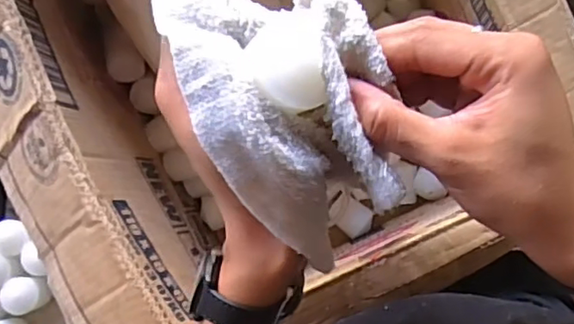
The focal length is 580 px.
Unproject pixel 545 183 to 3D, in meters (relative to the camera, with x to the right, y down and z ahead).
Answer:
(0.106, 0.009, 0.224)

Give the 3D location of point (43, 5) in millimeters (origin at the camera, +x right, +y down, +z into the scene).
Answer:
(-197, -129, 536)

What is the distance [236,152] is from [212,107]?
0.020 m

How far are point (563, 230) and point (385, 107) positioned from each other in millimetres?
93

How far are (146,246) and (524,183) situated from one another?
33.4cm

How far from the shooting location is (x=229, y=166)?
24.7 cm

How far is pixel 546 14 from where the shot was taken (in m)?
0.406

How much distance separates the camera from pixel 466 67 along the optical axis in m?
0.232

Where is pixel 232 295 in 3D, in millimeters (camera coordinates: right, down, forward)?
(-24, 63, 279)

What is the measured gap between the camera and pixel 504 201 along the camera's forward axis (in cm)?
22.7

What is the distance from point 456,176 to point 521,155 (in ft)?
0.091

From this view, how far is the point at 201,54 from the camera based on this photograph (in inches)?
9.56

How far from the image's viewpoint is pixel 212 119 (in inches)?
9.52

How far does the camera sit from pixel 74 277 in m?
0.442

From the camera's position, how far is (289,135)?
250 millimetres

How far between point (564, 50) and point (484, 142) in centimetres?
22.4

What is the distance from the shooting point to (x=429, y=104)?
0.965ft
